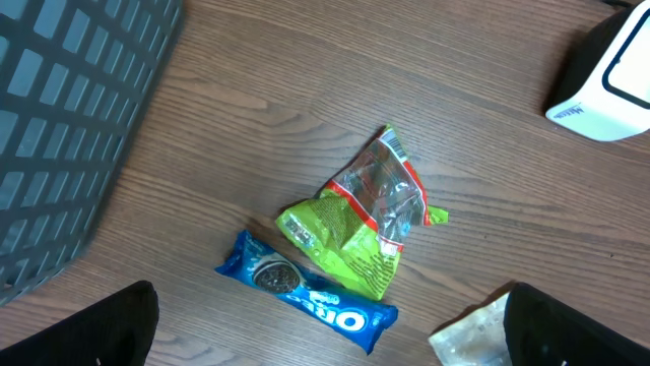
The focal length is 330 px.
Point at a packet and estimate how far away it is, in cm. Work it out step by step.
Pixel: (358, 316)
Endpoints: (233, 250), (382, 330)
Size in the image = sqrt((382 - 233)^2 + (330 - 250)^2) = 169 px
Real size ≈ 17.8 cm
Distance from the camera = focal length * real size / size in the image = 330 * 17.8 / 169 = 34.8 cm
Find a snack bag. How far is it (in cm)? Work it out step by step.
Pixel: (348, 225)
Endpoints: (319, 265), (419, 182)
Size in the image = sqrt((419 - 319)^2 + (265 - 182)^2) = 130 px
Real size ≈ 13.7 cm
Distance from the camera = focal length * real size / size in the image = 330 * 13.7 / 130 = 34.8 cm
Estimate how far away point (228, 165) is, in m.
0.372
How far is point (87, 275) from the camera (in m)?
0.362
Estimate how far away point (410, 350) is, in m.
0.385
